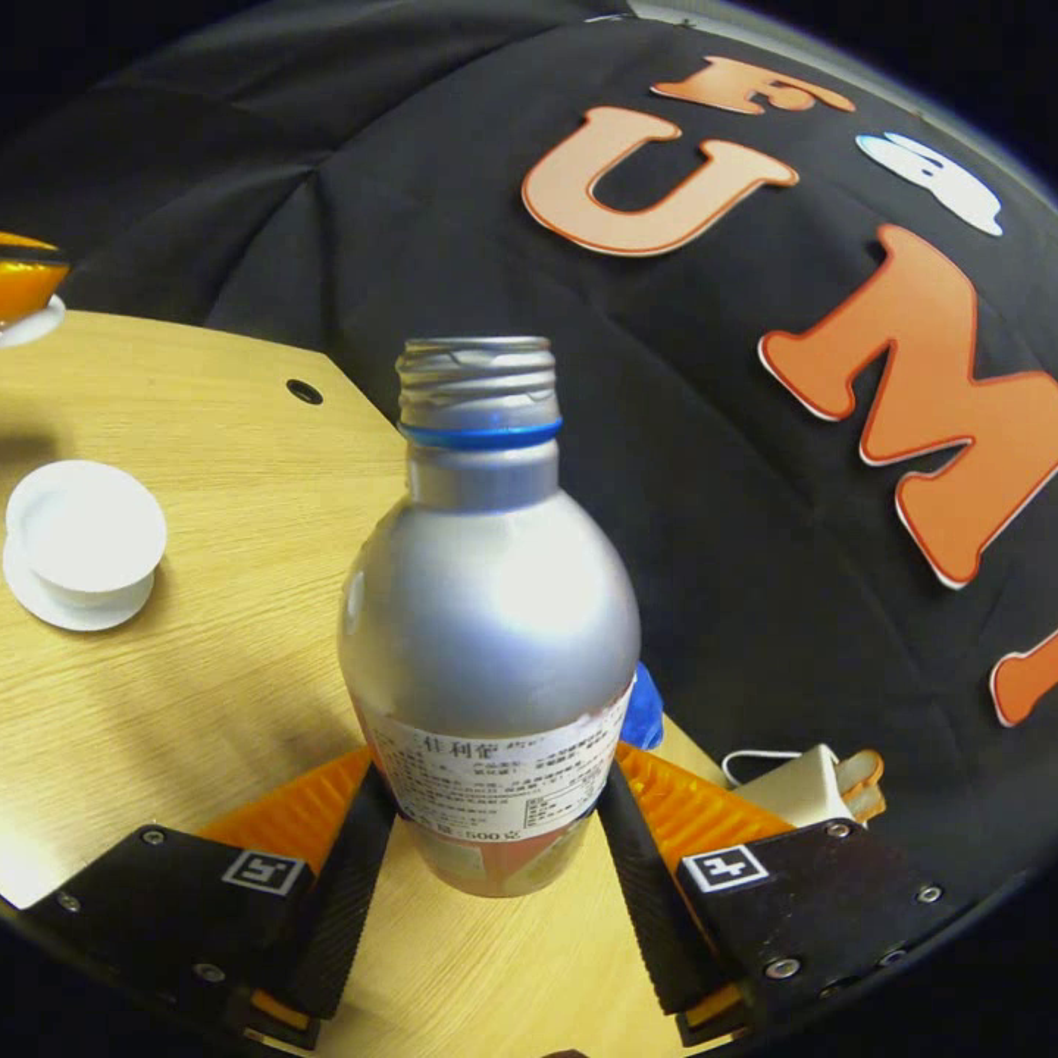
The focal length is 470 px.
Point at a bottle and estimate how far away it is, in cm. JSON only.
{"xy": [488, 597], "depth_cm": 7.5}
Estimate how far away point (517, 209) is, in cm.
43.5
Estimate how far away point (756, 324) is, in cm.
34.9
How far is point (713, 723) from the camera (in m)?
0.47
